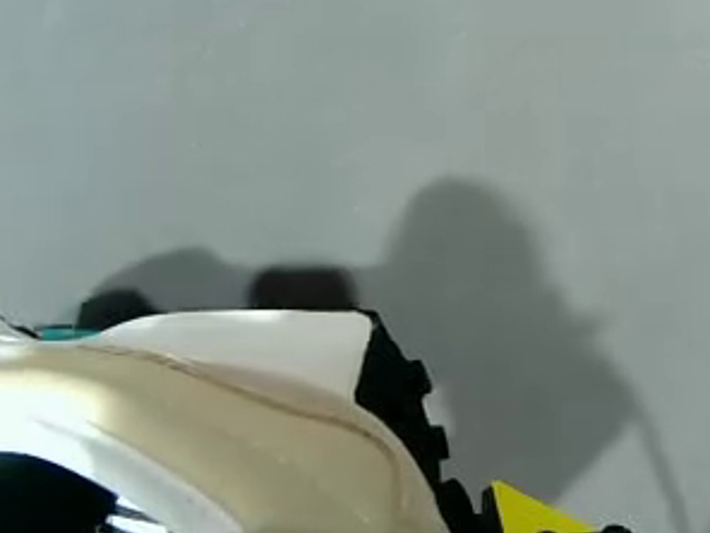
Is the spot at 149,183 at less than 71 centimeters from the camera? yes
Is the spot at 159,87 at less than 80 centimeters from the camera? yes
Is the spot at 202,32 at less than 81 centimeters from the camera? yes
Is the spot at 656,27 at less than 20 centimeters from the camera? no
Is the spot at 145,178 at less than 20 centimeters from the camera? no
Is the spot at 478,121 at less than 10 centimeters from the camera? no
